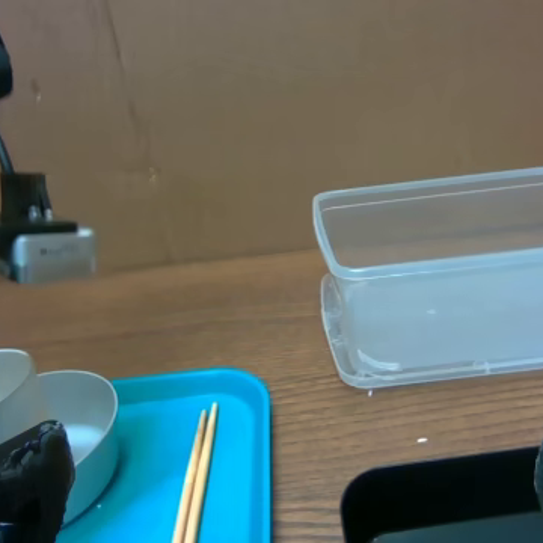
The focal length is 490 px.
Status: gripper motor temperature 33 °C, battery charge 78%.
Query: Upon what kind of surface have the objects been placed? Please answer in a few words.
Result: A brown wood-grain tabletop
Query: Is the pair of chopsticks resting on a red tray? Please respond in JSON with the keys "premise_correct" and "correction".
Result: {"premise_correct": false, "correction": "The tray beneath the chopsticks is blue."}
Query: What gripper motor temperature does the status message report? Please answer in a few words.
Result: 33 °C
Query: How far sideways, vertically and forward or back is the black tray @ x=457, y=506 from the tool tip in inches? Round it. Digits only. Count right and down and forward as positive.
Result: (+3, +6, +5)
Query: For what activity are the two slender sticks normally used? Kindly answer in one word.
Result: Eating
